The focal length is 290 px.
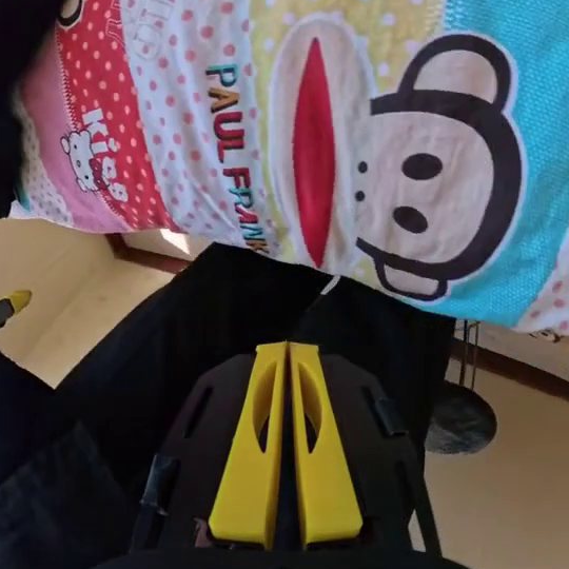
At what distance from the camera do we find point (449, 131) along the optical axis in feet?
0.489

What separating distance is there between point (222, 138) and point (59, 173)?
271 millimetres

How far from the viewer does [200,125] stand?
0.214 metres

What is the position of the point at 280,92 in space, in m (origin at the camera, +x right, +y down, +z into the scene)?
(-0.002, -0.127, 0.178)

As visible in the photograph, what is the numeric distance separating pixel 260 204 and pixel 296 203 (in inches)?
1.22

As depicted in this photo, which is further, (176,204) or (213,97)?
(176,204)

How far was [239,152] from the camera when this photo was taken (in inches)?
8.55

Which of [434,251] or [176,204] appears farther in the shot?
[176,204]

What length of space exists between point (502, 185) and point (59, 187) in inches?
18.91

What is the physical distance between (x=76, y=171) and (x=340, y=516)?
0.416 m

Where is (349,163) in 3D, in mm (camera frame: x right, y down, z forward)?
(42, -81, 191)

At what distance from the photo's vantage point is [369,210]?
204 mm

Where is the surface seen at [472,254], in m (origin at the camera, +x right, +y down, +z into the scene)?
(0.129, -0.027, 0.183)

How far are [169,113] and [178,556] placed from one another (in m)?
0.271

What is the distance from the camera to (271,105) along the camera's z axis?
0.612ft

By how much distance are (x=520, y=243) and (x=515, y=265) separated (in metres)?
0.016

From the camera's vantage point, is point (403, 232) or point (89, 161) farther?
point (89, 161)

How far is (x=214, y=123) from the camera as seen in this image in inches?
8.22

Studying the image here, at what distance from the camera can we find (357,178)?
195 mm

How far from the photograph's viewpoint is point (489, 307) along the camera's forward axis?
19.8cm

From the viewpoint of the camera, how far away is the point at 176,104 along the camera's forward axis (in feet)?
0.683
